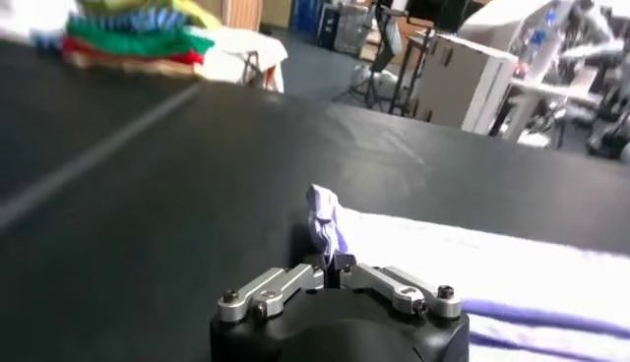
### Is pixel (396, 109) more in the foreground than pixel (144, 125)?
nope

### I need to know if pixel (315, 176) is closer than 20 cm to the camera.
nope

### Kindly provide the distance between pixel (144, 125) and pixel (311, 133). Report lengths in cm.
roughly 23.2 cm

### What distance separates pixel (497, 91) from the camera? Report lengths in cm.
roughly 122.3 cm

### Depth to pixel (345, 188), please. Report lengths in cm.
roughly 35.0 cm

### Quick one: depth of pixel (311, 133)? Report lengths in cm.
roughly 46.9 cm

